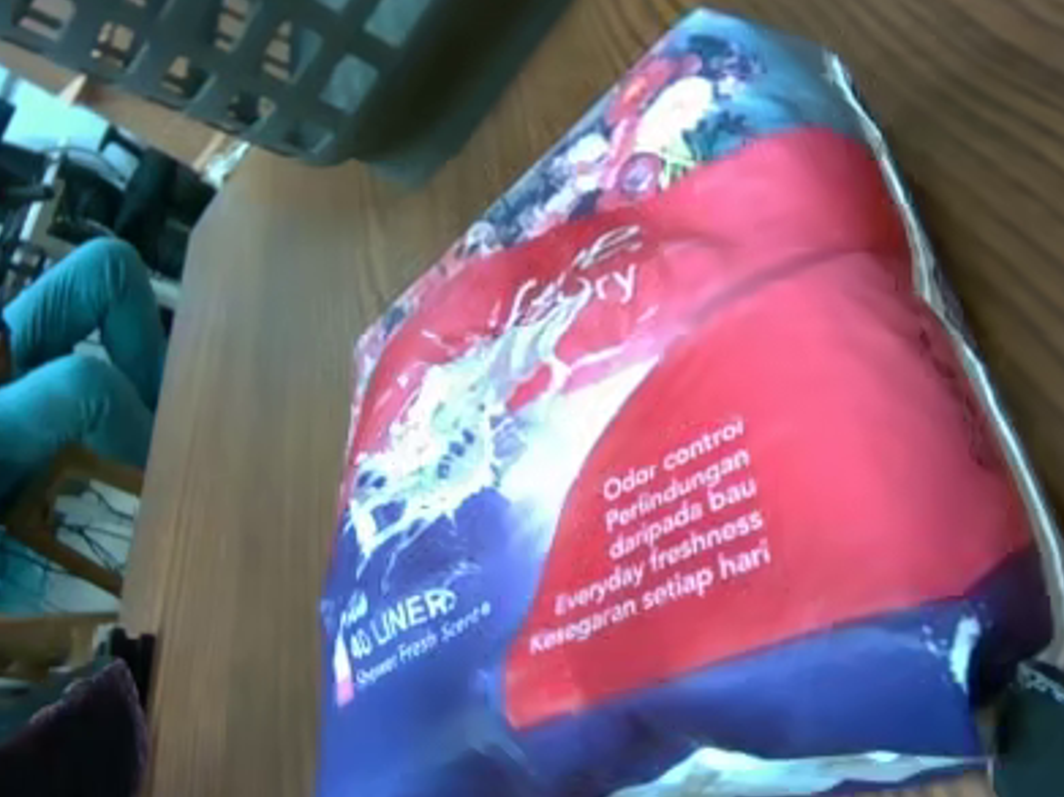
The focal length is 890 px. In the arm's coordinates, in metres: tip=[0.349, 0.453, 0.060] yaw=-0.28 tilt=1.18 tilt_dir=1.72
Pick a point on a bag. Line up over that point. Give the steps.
Bag: pixel (700, 580)
Going straight down, the gripper lands at: (650, 729)
Error right in the image ≈ 0.011 m
Error up in the image ≈ 0.015 m
Image right, in the arm's axes = (cos(yaw), sin(yaw)) = (cos(-0.28), sin(-0.28)) = (0.961, -0.276)
Image up, in the arm's axes = (-sin(yaw), cos(yaw)) = (0.276, 0.961)
Move = error right × image right + error up × image up = 0.011 × (0.961, -0.276) + 0.015 × (0.276, 0.961) = (0.015, 0.011) m
Target = tip + move = (0.349, 0.453) + (0.015, 0.011) = (0.364, 0.464) m
Distance to move = √(0.015² + 0.011²) = 0.019 m
Lined up before moving (within 0.02 m)? 0.019 < 0.02, so yes
